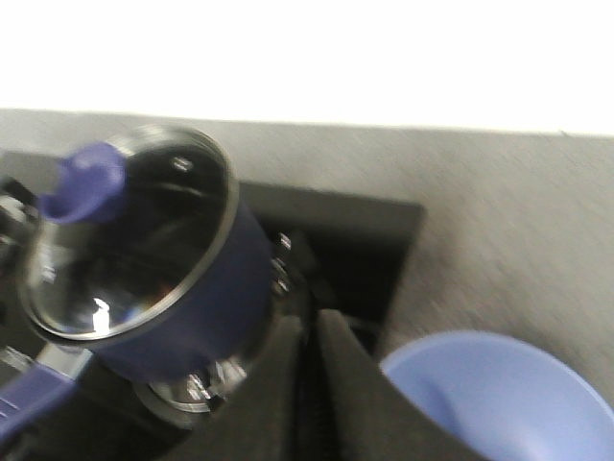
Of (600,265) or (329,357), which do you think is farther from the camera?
(600,265)

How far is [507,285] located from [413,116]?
218 mm

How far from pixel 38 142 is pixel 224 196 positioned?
1.940 feet

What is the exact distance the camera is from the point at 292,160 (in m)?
0.549

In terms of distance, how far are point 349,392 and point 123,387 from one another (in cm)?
41.1

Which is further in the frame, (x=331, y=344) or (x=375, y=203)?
(x=375, y=203)

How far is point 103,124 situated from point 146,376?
0.525m

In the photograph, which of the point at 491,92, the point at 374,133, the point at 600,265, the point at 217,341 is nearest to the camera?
the point at 217,341

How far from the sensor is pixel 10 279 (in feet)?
1.901

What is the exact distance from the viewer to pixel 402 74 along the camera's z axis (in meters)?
0.472

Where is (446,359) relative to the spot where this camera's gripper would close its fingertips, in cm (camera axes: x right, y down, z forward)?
(8.6, 5.7, 18.4)

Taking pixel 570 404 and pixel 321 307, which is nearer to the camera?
pixel 570 404

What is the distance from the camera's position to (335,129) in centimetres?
55.8

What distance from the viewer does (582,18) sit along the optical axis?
0.369 meters

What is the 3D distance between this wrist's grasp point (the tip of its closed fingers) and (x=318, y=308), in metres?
0.298

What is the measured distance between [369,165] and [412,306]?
175 millimetres

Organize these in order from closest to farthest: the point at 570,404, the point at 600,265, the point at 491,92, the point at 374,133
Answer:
the point at 570,404
the point at 600,265
the point at 491,92
the point at 374,133

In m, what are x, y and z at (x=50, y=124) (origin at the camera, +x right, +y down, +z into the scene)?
(-0.433, -0.160, 0.788)

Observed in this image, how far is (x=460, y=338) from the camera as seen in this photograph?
0.289 m

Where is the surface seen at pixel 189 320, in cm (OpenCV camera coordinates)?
(-7.6, 6.3, 29.7)

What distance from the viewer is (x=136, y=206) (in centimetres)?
32.8

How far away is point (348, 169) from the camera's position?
51.1 centimetres

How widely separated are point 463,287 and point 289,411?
0.337 metres

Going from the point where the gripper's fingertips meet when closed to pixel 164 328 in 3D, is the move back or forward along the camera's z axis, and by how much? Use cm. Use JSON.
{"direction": "forward", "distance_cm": 17.2}

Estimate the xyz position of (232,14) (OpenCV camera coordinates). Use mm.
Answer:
(-81, -212, 488)

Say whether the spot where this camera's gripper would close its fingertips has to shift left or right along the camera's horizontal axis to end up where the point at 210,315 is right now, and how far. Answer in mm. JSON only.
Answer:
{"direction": "left", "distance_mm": 66}

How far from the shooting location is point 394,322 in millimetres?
384
